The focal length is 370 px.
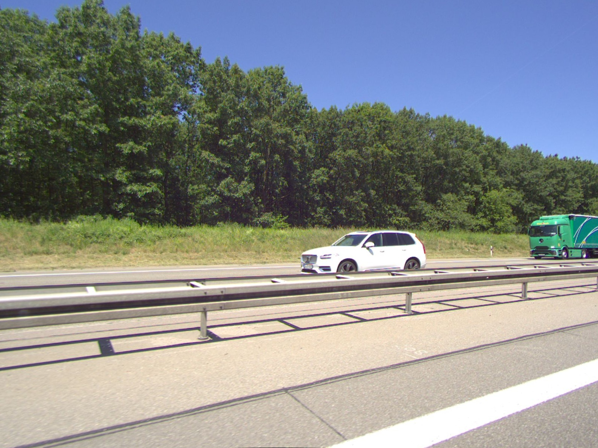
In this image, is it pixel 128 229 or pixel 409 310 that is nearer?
pixel 409 310

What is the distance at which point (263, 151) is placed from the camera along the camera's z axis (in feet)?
137

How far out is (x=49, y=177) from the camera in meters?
36.1

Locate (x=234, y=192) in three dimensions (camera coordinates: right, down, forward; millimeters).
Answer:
(-6447, -2977, 36336)

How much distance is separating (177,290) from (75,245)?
21.2 meters

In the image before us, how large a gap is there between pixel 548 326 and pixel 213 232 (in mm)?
24386

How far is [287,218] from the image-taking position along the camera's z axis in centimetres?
4528

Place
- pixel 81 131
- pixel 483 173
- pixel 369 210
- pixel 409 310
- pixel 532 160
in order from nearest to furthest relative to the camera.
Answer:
pixel 409 310, pixel 81 131, pixel 369 210, pixel 483 173, pixel 532 160

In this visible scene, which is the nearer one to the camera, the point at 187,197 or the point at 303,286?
the point at 303,286

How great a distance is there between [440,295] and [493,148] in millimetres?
69345

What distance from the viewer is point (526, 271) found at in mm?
8805

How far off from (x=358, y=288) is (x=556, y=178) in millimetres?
84896

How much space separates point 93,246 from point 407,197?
149 feet

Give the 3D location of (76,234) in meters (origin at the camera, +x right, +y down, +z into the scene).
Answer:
(-13.69, 0.64, 21.99)

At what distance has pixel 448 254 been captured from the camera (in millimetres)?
14801

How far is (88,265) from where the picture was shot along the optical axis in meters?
19.7

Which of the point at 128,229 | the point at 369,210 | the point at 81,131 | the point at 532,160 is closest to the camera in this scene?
the point at 128,229

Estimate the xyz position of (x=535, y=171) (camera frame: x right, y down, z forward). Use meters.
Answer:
(44.45, -9.46, 71.85)

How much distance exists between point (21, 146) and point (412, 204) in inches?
1915

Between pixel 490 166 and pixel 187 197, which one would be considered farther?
pixel 490 166

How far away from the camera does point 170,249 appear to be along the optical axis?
24408mm

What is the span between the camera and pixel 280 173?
44.8 m

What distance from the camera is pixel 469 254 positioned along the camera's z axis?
38.2m
